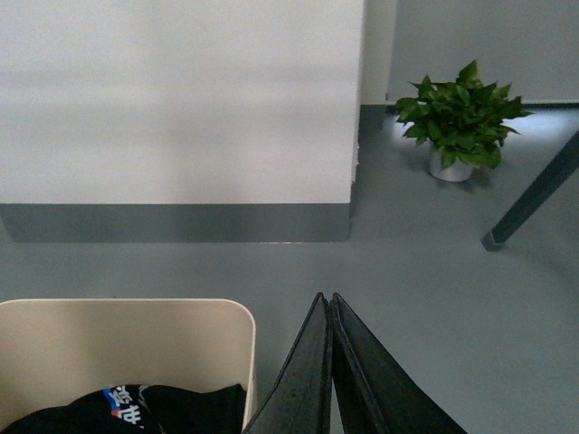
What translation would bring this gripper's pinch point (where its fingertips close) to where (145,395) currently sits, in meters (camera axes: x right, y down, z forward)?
(-0.217, 0.228, 0.415)

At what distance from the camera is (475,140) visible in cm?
113.5

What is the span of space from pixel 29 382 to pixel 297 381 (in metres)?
0.615

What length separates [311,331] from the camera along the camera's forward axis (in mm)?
80

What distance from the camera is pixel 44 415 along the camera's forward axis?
19.53 inches

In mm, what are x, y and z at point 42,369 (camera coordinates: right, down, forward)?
(-357, 213, 515)

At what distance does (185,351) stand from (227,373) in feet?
0.236

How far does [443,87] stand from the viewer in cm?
122.5

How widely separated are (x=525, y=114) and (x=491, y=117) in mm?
92

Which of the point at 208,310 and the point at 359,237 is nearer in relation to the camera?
the point at 208,310

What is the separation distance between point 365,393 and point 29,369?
0.609m

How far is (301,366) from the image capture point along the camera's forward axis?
0.070 m

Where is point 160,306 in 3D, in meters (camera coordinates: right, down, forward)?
(-0.169, 0.111, 0.468)

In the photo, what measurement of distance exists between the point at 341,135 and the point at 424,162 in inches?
26.56

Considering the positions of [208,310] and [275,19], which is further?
[275,19]

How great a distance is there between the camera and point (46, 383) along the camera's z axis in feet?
1.727

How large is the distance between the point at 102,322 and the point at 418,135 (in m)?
1.094

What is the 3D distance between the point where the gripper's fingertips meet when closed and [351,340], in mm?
23

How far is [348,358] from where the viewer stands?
75 millimetres

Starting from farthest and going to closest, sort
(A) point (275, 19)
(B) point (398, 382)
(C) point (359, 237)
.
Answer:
(C) point (359, 237), (A) point (275, 19), (B) point (398, 382)

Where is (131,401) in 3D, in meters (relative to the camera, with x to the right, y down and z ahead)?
(-0.238, 0.271, 0.536)

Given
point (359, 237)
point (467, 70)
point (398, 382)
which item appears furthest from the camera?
point (467, 70)

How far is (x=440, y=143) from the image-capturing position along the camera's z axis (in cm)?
116.3

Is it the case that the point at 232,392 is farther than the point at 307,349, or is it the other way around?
the point at 232,392

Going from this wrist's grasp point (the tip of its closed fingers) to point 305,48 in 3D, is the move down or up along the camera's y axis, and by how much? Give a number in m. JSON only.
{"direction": "up", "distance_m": 0.361}

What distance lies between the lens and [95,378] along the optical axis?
21.45 inches

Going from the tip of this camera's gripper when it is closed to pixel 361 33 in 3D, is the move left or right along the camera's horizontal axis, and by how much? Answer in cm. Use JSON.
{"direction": "right", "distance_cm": 12.9}
